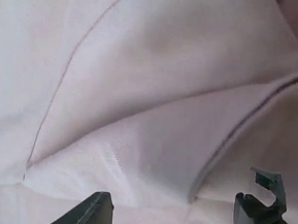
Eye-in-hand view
Q1. Let me know the depth of pixel column 254, row 213.
A1. about 12 cm

Q2. Camera-to-pixel column 62, row 81 range?
A2. about 22 cm

Q3. If I'm looking through this camera, how far away is pixel column 192, row 181?
A3. about 15 cm

Q4. Range to pixel column 17, row 119?
A4. about 28 cm

Q5. Looking at this photo, what's the depth of pixel column 118, row 221?
A5. about 24 cm

Q6. depth from camera for pixel column 245, row 87
A6. about 15 cm

Q7. Need depth of pixel column 20, row 219 from the camera.
A7. about 33 cm

